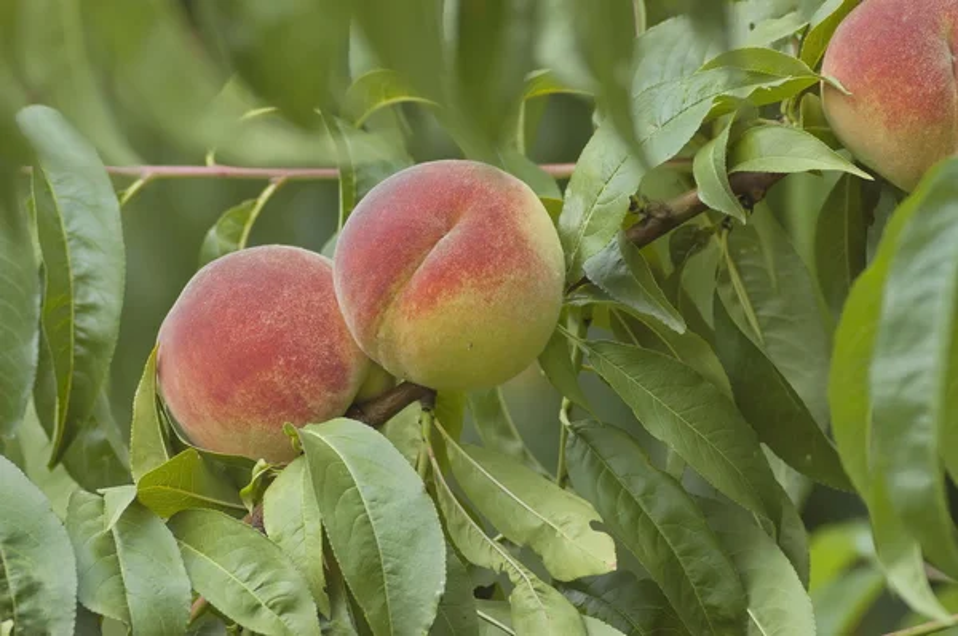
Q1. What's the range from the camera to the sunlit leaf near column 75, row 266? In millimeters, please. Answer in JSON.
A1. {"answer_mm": 609}

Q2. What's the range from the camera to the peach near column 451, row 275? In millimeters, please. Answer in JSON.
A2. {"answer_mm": 562}

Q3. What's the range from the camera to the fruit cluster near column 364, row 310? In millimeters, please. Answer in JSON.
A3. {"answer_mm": 572}

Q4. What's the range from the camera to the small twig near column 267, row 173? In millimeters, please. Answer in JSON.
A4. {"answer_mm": 712}

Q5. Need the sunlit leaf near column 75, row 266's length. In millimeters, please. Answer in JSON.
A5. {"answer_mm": 106}

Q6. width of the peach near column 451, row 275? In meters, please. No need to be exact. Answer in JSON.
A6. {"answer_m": 0.07}

